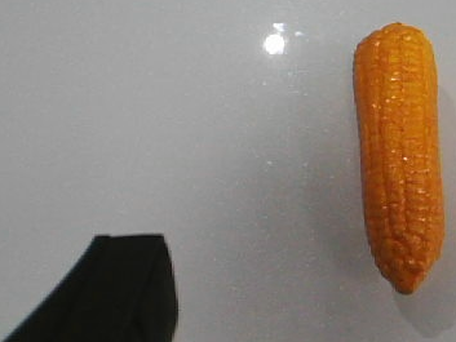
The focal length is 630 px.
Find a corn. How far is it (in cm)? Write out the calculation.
Position in the image: (394, 67)
Edges: (391, 25), (411, 292)
Span in pixels = sqrt((411 - 391)^2 + (292 - 25)^2) = 268 px
Physical span ≈ 13.4 cm
Distance from the camera = focal length * physical span / span in pixels = 630 * 13.4 / 268 = 31.5 cm
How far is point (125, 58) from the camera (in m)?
0.402
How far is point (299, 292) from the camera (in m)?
0.327
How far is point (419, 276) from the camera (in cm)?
29.1
